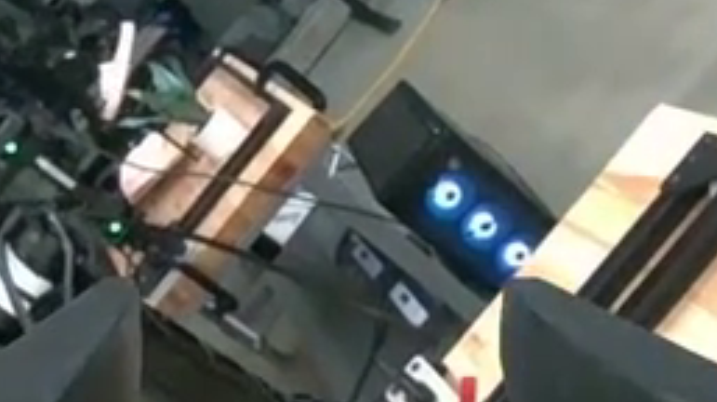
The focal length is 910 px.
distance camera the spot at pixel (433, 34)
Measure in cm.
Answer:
approx. 377.7 centimetres
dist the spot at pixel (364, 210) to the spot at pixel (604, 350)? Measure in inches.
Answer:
approx. 76.5 inches
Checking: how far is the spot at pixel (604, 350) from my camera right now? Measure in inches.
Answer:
approx. 3.5 inches
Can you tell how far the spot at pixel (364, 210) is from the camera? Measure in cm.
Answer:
approx. 203.3 centimetres
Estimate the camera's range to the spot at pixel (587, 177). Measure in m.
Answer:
approx. 2.357 metres
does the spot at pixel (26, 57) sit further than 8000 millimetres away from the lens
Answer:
no
